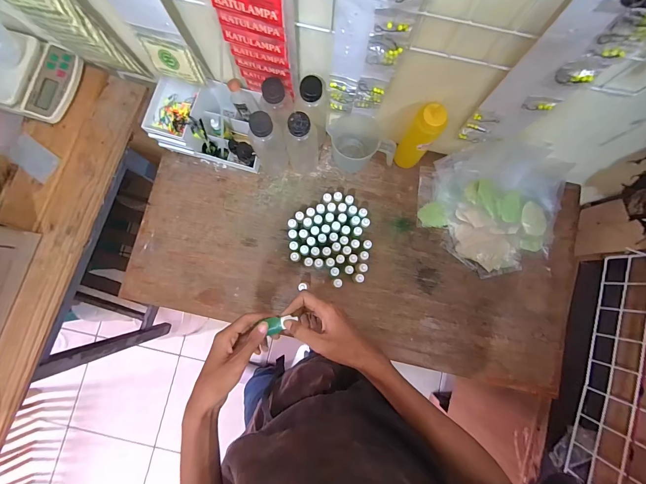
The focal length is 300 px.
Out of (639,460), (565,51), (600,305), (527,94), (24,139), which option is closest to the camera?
(565,51)

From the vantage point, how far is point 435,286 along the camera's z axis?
0.669m

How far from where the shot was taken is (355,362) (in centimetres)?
38.4

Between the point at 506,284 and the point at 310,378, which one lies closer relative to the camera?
the point at 310,378

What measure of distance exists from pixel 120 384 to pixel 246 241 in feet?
3.649

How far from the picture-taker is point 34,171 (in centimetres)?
59.2

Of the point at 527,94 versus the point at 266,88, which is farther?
the point at 266,88

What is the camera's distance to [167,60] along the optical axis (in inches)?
21.02

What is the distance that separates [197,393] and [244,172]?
0.482 m

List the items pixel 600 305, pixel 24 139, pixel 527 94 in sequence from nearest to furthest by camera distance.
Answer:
1. pixel 527 94
2. pixel 24 139
3. pixel 600 305

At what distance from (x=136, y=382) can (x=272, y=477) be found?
1.314m

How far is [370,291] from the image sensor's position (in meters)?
0.666

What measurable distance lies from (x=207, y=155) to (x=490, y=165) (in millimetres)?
622

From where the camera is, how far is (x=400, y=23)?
370 mm

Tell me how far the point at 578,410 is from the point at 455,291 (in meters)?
0.352

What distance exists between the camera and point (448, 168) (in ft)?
2.168

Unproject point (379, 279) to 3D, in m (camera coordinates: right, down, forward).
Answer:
(0.128, 0.086, 0.672)

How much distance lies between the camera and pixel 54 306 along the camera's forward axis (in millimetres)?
576

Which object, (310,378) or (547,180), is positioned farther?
(547,180)

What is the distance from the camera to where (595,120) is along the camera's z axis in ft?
1.603

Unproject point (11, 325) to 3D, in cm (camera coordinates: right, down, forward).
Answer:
(-59.5, 15.9, 56.3)

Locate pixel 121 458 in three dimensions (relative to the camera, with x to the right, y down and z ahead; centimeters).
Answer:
(-89.1, 95.4, 130.3)

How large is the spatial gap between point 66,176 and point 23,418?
50.62 inches
